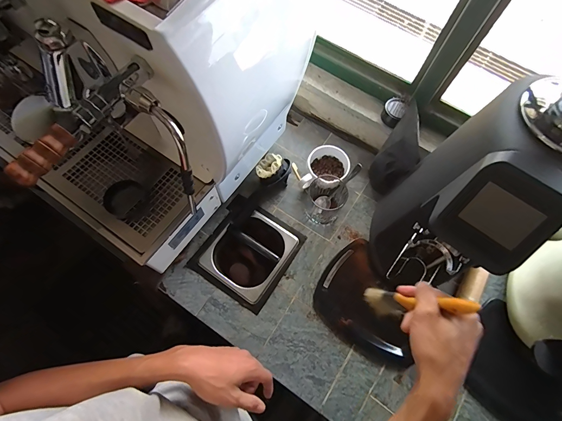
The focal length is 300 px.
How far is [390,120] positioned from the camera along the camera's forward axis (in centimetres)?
70.2

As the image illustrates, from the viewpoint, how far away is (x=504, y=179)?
13.22 inches

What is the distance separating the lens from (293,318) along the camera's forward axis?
0.63 metres

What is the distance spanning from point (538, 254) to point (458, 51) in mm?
441

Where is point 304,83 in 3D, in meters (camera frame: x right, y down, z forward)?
(0.061, -0.328, 0.779)

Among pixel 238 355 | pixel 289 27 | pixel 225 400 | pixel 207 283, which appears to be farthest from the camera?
pixel 207 283

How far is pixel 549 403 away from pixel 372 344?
1.163 feet

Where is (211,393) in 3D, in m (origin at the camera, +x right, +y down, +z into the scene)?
(-0.094, 0.246, 0.407)

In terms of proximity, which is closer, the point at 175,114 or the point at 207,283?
the point at 175,114

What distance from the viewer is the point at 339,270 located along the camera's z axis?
2.161 ft

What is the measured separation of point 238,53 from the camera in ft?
1.49

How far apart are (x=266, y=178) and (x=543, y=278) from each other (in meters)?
0.59

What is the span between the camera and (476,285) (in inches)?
25.05

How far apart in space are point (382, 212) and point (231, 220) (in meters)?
0.33

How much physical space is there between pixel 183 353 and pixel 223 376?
6.4 centimetres

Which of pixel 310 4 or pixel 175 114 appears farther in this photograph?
pixel 310 4

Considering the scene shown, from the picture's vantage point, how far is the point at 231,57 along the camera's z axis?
1.460ft

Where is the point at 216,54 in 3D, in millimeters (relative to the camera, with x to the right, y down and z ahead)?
(-90, -216, 419)

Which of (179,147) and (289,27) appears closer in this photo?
(179,147)

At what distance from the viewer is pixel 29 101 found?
1.386ft

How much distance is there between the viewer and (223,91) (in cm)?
45.7

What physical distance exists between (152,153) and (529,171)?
0.56m

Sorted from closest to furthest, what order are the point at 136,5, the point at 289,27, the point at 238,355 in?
the point at 136,5, the point at 238,355, the point at 289,27
